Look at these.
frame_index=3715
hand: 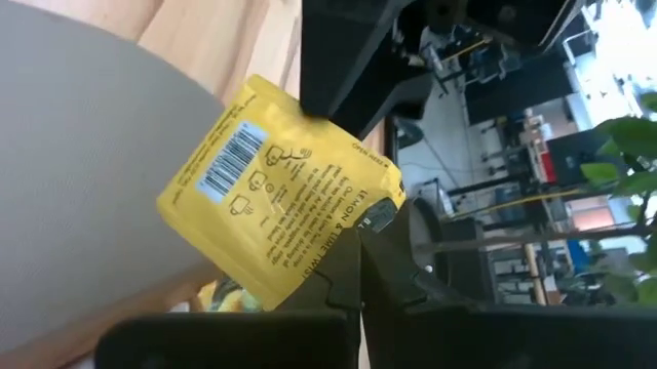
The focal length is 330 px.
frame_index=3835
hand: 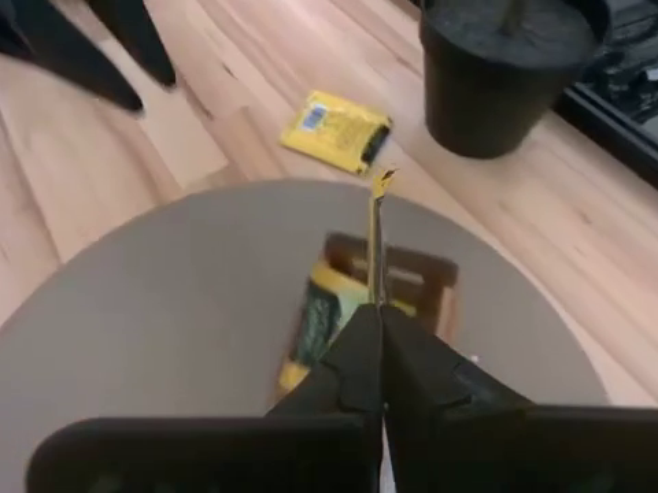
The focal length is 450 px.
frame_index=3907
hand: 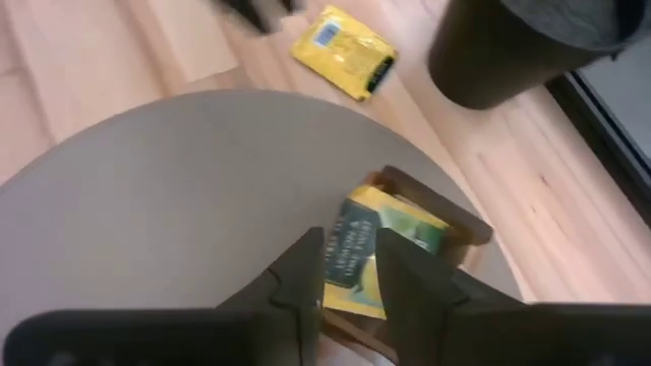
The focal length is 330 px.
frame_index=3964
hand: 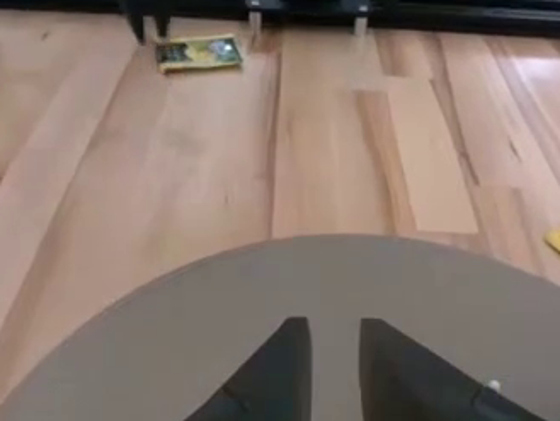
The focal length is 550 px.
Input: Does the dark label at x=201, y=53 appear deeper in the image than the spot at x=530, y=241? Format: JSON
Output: {"value": true}
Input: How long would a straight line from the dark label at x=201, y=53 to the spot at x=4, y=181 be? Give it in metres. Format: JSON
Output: {"value_m": 0.224}
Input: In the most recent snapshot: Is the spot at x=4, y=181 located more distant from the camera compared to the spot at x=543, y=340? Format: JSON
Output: {"value": true}
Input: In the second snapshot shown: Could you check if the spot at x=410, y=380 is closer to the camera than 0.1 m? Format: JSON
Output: {"value": true}
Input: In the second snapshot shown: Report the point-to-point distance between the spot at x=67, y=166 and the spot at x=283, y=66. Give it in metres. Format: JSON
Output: {"value_m": 0.198}
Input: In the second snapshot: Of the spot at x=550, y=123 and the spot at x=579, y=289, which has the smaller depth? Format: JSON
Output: {"value": "spot at x=579, y=289"}
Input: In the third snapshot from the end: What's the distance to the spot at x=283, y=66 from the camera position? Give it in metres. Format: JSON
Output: {"value_m": 0.404}
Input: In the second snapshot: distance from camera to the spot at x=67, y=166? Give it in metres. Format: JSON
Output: {"value_m": 0.347}
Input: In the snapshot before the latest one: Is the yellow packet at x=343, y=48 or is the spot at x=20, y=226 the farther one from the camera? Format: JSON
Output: {"value": "yellow packet at x=343, y=48"}
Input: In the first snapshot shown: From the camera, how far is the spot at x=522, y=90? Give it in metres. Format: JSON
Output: {"value_m": 4.549}
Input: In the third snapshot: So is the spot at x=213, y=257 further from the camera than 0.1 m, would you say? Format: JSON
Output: {"value": true}
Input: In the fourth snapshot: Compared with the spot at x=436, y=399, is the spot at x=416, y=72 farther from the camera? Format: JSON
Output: {"value": true}
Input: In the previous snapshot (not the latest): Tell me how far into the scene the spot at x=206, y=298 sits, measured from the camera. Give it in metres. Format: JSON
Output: {"value_m": 0.203}
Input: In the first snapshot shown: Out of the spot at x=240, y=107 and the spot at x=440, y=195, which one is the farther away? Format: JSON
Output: {"value": "spot at x=440, y=195"}
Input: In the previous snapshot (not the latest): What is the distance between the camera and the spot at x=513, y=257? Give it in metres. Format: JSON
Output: {"value_m": 0.247}
